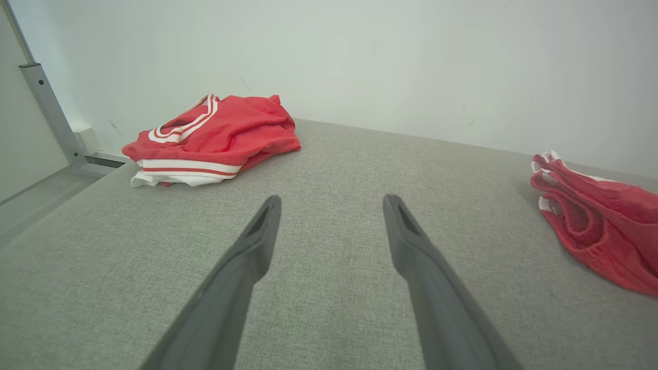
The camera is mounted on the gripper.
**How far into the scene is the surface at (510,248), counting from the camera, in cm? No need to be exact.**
About 24 centimeters

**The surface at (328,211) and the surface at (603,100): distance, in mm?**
About 726 millimeters

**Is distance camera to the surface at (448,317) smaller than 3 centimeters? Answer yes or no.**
No

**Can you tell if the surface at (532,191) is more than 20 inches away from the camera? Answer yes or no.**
No

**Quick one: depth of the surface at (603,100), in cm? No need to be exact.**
About 54 centimeters

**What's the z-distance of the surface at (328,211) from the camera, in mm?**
About 263 millimeters

